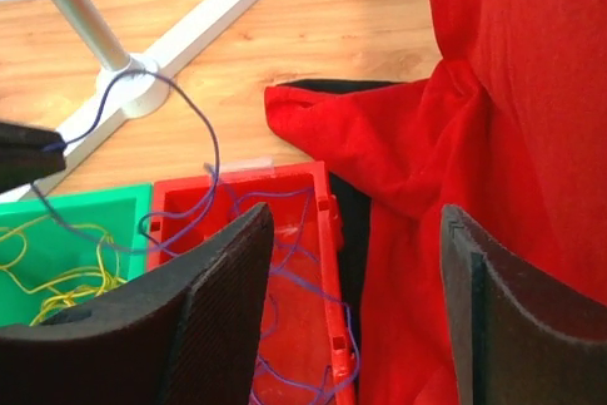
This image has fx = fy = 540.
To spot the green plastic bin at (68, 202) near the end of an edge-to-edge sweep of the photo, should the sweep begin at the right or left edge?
right
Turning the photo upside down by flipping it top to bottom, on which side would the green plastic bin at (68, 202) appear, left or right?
left
